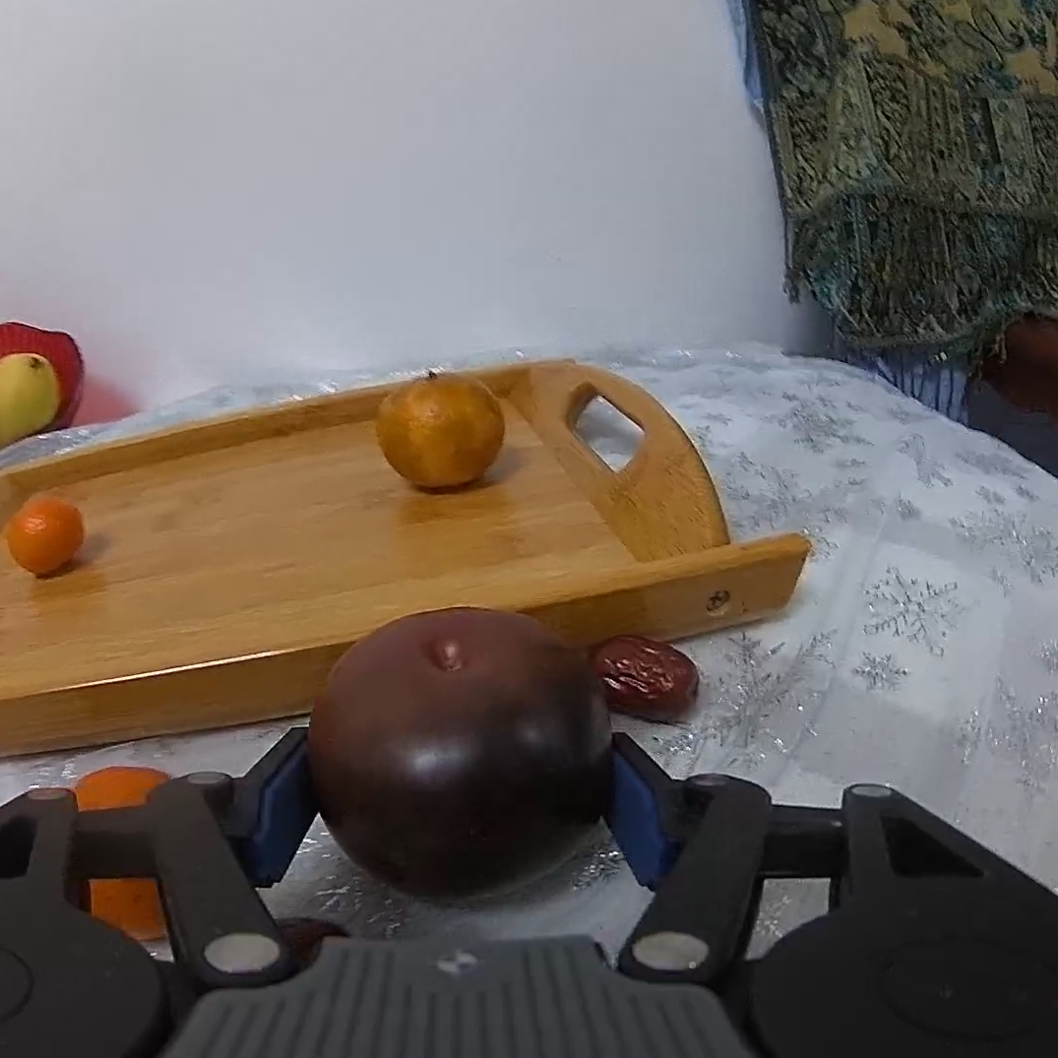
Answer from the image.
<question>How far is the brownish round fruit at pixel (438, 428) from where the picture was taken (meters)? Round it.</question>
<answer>It's about 0.29 m away.</answer>
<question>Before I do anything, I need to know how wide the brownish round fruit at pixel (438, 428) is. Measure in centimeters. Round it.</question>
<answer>About 5 cm, judging by the image.</answer>
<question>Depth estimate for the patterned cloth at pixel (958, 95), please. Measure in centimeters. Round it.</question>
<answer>Maybe 49 cm.</answer>
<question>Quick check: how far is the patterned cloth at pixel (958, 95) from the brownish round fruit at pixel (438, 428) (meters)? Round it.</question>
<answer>About 0.69 m.</answer>
